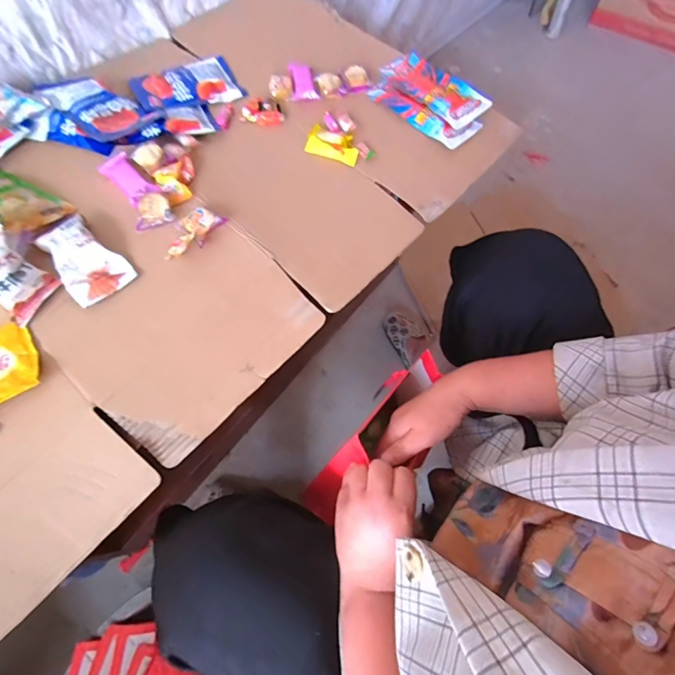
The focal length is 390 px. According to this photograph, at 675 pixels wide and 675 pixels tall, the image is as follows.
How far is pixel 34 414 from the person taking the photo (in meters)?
0.44

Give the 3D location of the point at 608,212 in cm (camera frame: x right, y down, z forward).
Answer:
(83.2, -38.5, 120.4)

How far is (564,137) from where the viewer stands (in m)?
1.40

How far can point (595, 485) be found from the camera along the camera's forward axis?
0.25 metres

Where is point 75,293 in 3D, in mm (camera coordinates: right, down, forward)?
(-329, -55, 492)

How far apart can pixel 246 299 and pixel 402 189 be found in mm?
307

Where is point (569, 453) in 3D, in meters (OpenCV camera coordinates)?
(0.164, 0.082, 0.277)

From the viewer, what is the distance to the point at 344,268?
56.8 cm

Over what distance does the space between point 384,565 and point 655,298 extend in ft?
3.67

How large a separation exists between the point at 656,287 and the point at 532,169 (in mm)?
509

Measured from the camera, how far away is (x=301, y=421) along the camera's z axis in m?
0.96

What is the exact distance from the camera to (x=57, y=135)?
1.972 ft

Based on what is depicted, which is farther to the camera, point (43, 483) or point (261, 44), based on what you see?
point (261, 44)

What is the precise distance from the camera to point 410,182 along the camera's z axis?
628 millimetres

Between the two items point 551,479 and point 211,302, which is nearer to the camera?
point 551,479

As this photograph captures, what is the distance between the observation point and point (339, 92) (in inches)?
27.11

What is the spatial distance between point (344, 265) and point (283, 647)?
0.45m

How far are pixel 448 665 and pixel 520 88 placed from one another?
173.2cm

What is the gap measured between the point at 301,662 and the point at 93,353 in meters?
0.40

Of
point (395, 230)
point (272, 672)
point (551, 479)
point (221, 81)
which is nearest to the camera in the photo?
point (551, 479)

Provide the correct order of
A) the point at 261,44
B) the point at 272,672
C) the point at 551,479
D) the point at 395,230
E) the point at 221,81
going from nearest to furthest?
1. the point at 551,479
2. the point at 272,672
3. the point at 395,230
4. the point at 221,81
5. the point at 261,44

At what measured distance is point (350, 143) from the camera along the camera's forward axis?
651 mm

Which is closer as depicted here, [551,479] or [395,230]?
[551,479]
